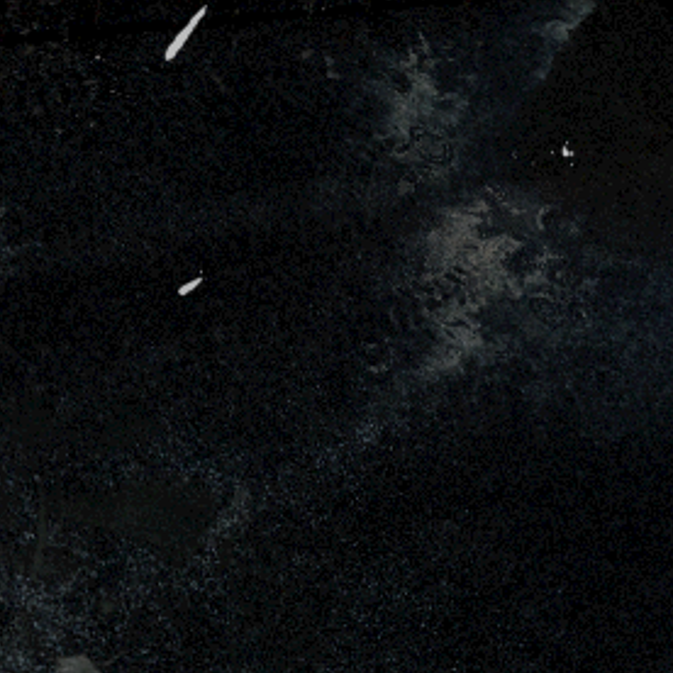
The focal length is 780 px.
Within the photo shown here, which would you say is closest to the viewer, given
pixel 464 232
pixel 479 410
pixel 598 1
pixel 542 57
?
pixel 479 410

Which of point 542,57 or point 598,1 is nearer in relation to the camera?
point 542,57

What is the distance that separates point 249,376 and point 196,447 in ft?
1.46

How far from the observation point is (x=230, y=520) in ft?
9.79

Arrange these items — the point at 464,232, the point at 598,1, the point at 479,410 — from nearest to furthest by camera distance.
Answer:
the point at 479,410
the point at 464,232
the point at 598,1

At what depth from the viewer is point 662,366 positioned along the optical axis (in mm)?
4619

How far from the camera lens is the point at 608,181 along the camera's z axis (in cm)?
538

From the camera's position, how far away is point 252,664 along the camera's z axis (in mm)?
2712

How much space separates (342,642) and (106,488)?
109cm

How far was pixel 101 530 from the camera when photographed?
2739mm

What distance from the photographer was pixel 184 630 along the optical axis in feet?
8.76

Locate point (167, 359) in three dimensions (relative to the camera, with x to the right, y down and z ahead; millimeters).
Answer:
(-729, 114, 3259)

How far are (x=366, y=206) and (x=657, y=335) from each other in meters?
1.86

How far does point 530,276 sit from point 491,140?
101 centimetres

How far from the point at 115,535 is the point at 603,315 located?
3.09 metres

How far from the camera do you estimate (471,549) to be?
3404 millimetres

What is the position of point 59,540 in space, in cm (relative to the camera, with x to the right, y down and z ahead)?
(-100, 74, 265)

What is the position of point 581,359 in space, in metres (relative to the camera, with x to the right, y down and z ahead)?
(1.28, 0.16, 4.37)

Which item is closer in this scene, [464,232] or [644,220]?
[464,232]

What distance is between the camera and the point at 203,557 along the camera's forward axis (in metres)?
2.85

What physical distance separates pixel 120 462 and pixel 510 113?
11.8 ft

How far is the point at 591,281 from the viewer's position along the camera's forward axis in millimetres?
4763
